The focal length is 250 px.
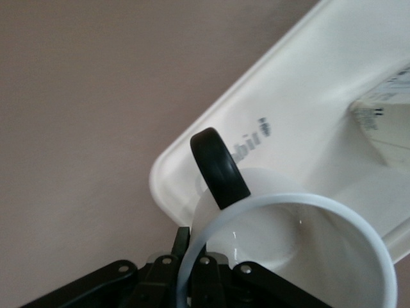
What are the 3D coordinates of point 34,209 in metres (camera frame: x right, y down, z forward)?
(-0.164, 0.051, 0.235)

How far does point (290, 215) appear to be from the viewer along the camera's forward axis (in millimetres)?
192

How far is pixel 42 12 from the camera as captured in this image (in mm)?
200

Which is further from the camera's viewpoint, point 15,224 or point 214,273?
point 15,224

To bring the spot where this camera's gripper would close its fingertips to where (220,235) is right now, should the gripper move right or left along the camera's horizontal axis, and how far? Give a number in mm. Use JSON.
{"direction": "right", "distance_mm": 21}

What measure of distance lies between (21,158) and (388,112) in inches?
11.84

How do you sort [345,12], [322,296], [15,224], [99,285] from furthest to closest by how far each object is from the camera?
[15,224], [345,12], [322,296], [99,285]

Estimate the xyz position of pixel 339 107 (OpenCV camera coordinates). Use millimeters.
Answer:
(114, -43, 211)

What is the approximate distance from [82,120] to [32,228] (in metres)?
0.119

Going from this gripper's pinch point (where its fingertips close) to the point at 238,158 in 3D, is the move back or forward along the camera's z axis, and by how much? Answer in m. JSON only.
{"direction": "forward", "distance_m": 0.056}

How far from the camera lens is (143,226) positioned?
23.8 centimetres

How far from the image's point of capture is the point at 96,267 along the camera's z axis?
24.7 cm

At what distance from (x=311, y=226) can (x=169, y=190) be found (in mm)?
122

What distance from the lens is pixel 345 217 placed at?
0.115 m

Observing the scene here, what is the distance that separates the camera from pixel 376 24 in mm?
198

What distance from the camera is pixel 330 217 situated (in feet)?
0.479

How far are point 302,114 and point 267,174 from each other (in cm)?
6.0

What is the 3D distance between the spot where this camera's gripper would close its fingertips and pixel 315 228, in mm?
89

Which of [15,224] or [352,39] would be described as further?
[15,224]

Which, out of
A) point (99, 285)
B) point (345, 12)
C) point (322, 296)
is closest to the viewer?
point (99, 285)

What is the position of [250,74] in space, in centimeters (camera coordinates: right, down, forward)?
(3.6, -6.8, 20.6)

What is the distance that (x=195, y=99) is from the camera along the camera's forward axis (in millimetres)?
212

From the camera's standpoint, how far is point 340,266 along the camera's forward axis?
14.8 centimetres

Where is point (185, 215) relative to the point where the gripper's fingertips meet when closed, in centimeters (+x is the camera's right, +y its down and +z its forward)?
(-0.9, -0.8, 6.6)

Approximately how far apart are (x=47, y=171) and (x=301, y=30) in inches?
9.93

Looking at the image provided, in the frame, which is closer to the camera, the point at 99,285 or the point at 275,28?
the point at 99,285

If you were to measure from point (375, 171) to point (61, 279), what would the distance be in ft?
1.053
